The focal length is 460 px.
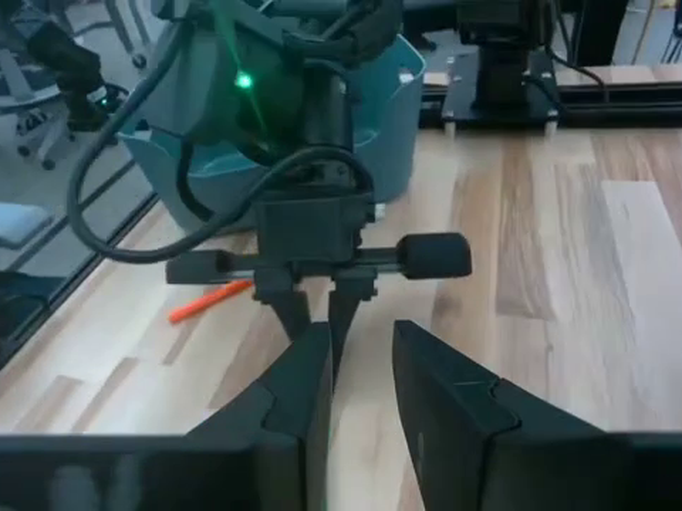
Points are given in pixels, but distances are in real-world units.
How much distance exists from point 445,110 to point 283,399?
1.732 ft

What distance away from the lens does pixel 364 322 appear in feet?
1.132

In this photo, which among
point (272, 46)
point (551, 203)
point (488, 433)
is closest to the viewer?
point (488, 433)

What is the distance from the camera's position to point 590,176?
450mm

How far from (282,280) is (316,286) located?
0.354ft

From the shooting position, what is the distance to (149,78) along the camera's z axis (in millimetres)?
228

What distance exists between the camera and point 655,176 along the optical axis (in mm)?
437

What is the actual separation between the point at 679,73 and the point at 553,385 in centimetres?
48.5

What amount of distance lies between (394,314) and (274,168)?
147 mm

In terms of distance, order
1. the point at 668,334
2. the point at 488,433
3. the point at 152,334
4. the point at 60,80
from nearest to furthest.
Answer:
the point at 488,433, the point at 668,334, the point at 152,334, the point at 60,80

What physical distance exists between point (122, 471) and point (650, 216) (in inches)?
18.01

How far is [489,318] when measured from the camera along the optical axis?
0.334 m

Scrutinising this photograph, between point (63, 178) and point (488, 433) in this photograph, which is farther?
point (63, 178)

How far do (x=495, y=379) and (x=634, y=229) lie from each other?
0.380 m

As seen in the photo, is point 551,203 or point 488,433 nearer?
point 488,433

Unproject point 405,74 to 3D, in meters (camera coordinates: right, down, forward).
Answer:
(0.063, -0.178, 0.458)

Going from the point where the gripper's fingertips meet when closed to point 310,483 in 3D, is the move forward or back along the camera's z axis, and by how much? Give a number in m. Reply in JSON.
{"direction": "back", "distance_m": 0.037}

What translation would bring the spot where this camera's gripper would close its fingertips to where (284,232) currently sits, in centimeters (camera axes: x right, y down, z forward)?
(-3.7, -3.2, 14.8)

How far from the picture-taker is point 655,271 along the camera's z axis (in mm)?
350

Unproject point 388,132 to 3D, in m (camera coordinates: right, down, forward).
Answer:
(0.040, -0.104, 0.396)

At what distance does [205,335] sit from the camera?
0.353m

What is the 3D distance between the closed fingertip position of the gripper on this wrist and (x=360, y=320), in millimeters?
240

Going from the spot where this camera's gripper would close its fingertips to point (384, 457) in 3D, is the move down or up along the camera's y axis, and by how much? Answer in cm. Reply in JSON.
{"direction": "down", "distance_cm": 9.7}

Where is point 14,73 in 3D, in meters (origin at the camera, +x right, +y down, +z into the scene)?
(-1.766, -0.989, 2.391)

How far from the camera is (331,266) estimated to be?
0.906 feet

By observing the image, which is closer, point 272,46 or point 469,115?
point 272,46

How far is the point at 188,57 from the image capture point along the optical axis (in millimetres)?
216
